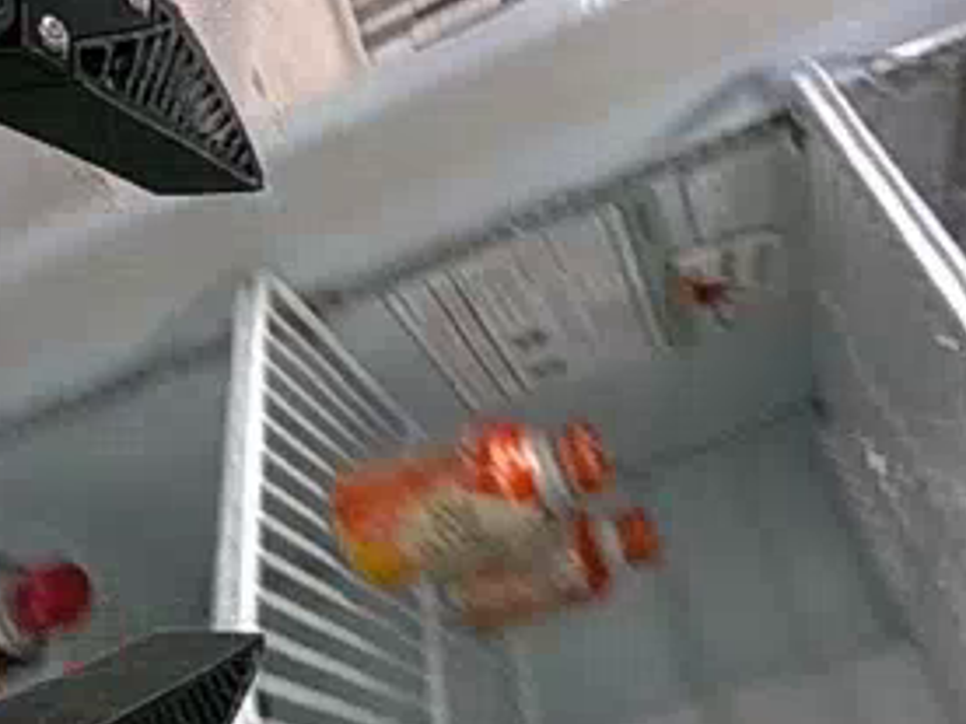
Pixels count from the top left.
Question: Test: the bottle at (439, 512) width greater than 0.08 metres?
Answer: no

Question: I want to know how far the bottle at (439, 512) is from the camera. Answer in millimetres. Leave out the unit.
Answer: 350

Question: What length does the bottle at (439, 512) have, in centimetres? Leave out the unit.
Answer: 13.0

